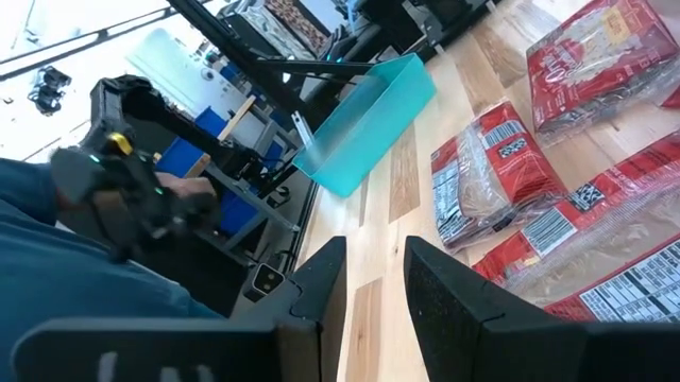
The spot at column 627, row 101 has a depth from the camera of 26.3 centimeters.
Relative to the camera, the spot at column 218, row 92 sits at a depth of 377.4 centimeters.
The spot at column 300, row 272 sits 7.9 centimeters from the camera.
The real-world distance between the spot at column 13, row 127 and the spot at column 300, row 272 is approximately 448.5 centimeters.
The range from the camera to the spot at column 13, row 127 is 323.0 centimeters.
The range from the camera to the spot at column 639, row 233 is 18.1 centimeters.
